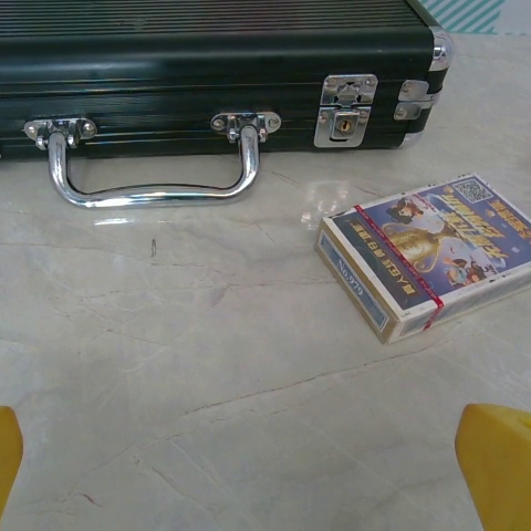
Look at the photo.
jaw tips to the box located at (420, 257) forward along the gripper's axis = 9.4 cm
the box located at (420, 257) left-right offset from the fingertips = 7.7 cm right
